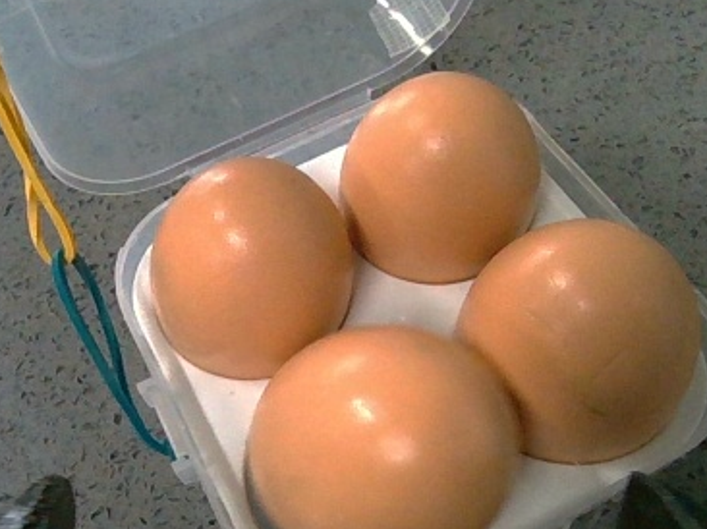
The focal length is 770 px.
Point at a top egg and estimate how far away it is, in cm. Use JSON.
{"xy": [254, 253], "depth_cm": 13.6}
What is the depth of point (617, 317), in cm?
12.3
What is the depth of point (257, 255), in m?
0.136
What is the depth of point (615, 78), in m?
0.225
